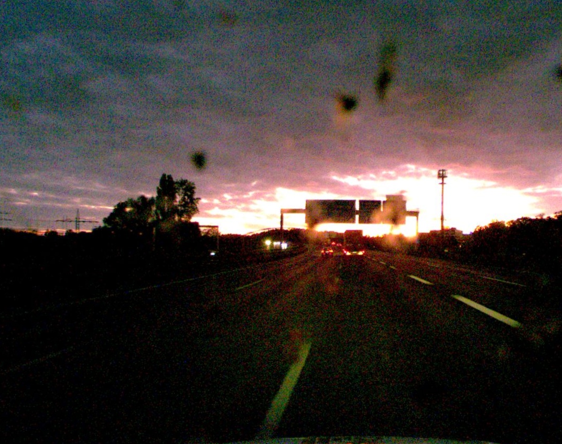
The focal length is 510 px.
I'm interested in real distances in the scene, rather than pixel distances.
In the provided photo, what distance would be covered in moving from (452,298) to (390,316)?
426cm

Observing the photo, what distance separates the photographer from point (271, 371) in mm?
6302

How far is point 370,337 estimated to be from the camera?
27.2 feet

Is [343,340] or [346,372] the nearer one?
[346,372]

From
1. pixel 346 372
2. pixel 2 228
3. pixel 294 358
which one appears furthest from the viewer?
pixel 2 228

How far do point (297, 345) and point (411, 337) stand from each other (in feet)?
6.52

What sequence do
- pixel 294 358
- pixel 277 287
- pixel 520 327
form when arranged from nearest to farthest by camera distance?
pixel 294 358 → pixel 520 327 → pixel 277 287

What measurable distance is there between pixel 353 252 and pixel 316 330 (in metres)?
62.4

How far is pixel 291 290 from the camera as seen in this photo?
60.3 ft

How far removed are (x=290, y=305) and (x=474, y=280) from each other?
11.5 m

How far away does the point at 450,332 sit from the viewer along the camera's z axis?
339 inches

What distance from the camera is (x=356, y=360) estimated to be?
665cm

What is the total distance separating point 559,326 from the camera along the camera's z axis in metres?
8.90

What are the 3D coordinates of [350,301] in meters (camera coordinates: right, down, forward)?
(2.03, 2.22, 14.15)

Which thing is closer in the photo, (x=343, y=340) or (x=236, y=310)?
(x=343, y=340)

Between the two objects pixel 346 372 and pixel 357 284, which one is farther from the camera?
pixel 357 284

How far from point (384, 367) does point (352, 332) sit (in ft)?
9.14

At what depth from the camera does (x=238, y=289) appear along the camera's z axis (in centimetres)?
1933

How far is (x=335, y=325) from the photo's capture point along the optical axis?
9782 millimetres

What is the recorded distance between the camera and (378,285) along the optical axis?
1939 cm

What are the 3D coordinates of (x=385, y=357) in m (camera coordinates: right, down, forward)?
(1.46, 1.85, 6.81)

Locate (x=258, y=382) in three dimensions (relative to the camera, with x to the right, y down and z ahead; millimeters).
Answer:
(-230, 1814, 5774)

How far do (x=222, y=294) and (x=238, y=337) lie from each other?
27.7 ft
